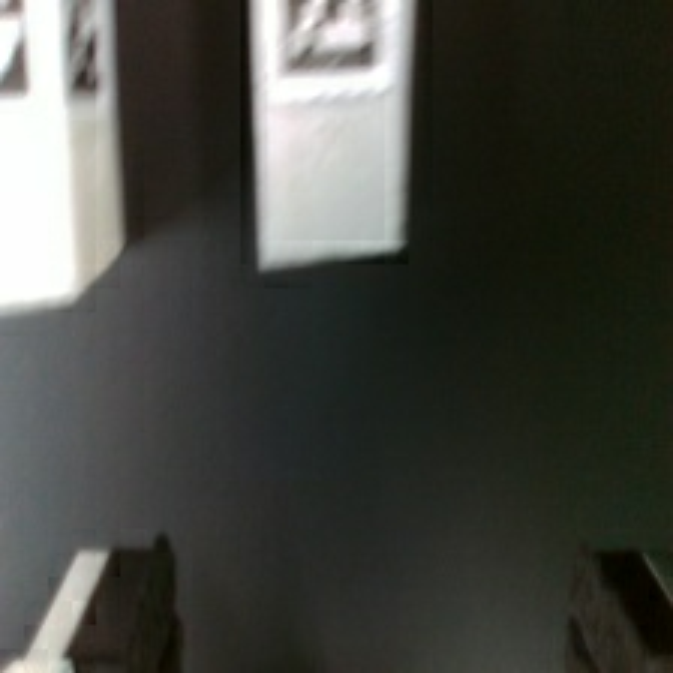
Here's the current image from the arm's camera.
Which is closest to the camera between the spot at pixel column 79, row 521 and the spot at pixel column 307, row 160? the spot at pixel column 307, row 160
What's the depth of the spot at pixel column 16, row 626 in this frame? 13.3 cm
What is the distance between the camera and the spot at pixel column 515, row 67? 13.0 cm
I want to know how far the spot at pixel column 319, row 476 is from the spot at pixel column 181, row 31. 7.6 cm
